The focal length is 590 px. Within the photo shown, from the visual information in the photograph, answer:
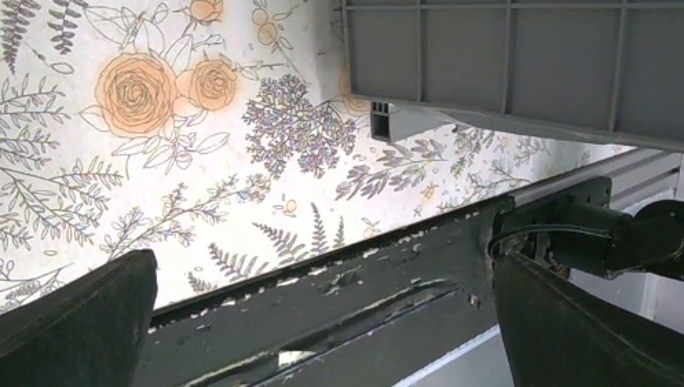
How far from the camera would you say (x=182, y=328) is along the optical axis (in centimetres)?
32.6

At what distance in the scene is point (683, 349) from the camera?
0.285ft

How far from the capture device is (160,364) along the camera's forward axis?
323 millimetres

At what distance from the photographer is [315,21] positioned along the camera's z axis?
34.1 centimetres

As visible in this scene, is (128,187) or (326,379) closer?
(128,187)

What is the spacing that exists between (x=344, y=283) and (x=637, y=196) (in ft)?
1.528

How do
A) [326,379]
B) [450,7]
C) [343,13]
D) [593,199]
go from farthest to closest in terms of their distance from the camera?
[593,199], [326,379], [343,13], [450,7]

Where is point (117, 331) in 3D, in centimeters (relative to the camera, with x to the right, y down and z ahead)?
(-4.7, 2.9, 12.3)

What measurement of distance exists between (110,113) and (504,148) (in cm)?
33.1

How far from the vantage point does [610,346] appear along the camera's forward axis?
0.295 ft

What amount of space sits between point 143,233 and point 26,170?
6.5 cm

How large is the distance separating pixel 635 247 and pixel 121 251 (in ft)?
1.312

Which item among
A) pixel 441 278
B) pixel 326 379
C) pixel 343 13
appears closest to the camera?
pixel 343 13

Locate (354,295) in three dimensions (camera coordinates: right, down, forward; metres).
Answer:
(0.009, 0.071, 0.415)

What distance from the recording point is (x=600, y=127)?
0.234 metres

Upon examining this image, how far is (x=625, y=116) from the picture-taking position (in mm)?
226

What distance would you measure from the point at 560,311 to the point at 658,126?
140 mm

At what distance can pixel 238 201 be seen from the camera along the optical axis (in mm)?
333

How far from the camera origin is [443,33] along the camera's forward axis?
282mm

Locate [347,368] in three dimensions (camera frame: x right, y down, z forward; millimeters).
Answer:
(4, 124, 421)

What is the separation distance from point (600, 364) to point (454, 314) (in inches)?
16.22

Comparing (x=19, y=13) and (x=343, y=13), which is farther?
(x=343, y=13)

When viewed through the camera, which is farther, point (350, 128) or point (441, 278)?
point (441, 278)
